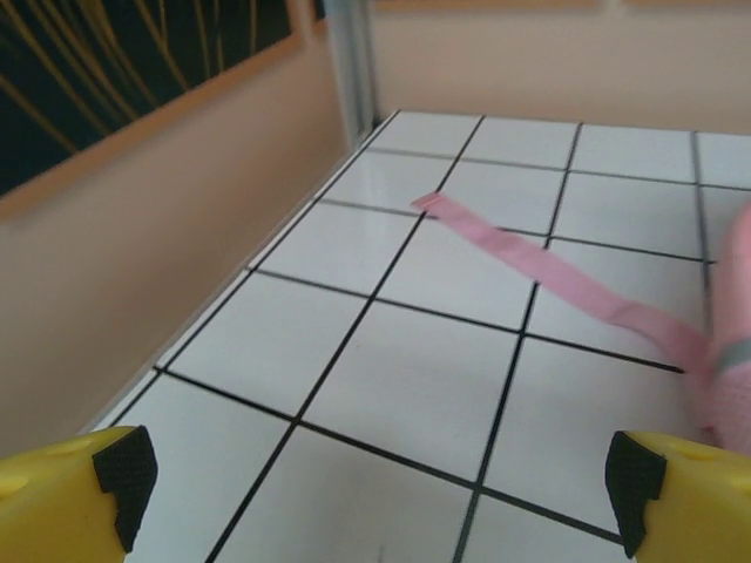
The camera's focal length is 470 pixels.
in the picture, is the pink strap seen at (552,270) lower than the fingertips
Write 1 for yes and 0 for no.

0

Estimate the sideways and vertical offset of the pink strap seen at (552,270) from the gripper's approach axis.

right 11.9 centimeters and down 6.0 centimeters

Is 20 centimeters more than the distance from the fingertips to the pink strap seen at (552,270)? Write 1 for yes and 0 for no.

0

